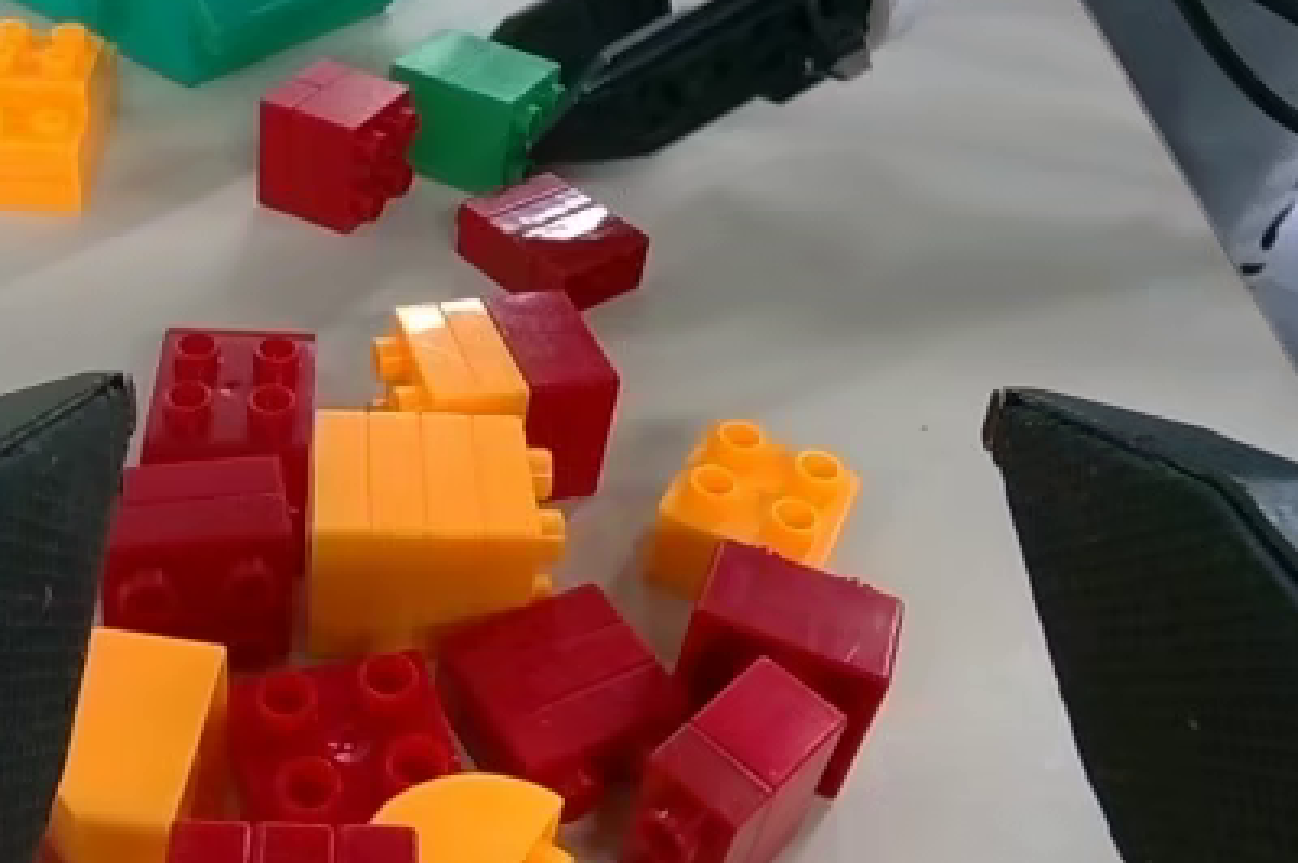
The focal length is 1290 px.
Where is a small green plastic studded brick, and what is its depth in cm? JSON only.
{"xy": [485, 95], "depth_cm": 34.6}
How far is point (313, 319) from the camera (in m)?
0.32
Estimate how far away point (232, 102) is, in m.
0.40
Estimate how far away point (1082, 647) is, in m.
0.09
